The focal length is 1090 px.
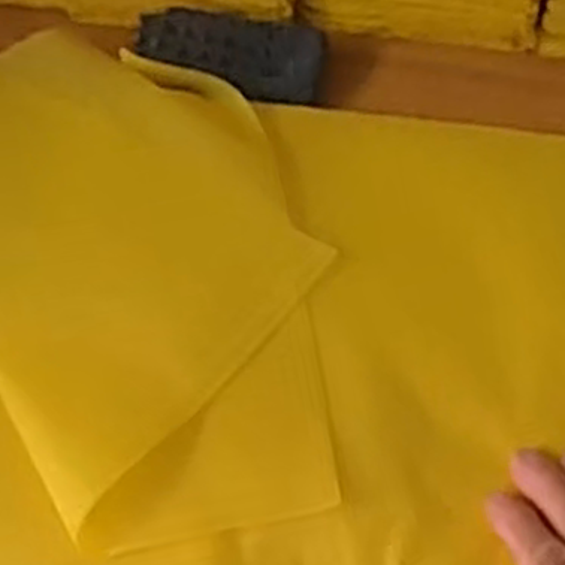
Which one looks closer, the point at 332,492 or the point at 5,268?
the point at 332,492

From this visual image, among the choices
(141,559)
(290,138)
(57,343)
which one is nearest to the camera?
(141,559)

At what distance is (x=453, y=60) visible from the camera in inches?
24.53

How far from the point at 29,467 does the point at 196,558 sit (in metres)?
0.084

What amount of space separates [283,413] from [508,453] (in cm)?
10.0

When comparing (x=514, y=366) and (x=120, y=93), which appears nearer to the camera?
(x=514, y=366)

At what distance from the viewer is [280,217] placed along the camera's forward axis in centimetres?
54.3

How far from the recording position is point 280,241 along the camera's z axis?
1.751 feet

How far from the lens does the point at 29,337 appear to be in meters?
0.513

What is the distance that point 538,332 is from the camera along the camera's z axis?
1.635ft

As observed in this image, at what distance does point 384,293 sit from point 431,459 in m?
0.086

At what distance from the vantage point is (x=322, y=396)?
48.8cm

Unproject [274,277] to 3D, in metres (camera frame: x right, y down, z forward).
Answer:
(-0.004, -0.003, 0.524)

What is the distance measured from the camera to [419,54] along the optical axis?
62.8 centimetres

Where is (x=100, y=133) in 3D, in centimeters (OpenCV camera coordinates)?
(-9.5, -7.8, 57.6)

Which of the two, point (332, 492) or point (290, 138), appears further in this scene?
point (290, 138)

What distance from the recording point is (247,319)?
1.681ft

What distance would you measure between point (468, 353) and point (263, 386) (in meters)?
0.094

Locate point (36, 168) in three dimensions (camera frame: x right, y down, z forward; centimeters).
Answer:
(-12.6, -5.9, 56.8)

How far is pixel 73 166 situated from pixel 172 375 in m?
0.135

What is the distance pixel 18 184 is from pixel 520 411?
27.6 centimetres

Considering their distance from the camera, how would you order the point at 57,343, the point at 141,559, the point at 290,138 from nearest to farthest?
the point at 141,559 → the point at 57,343 → the point at 290,138

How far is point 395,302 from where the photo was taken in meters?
0.510
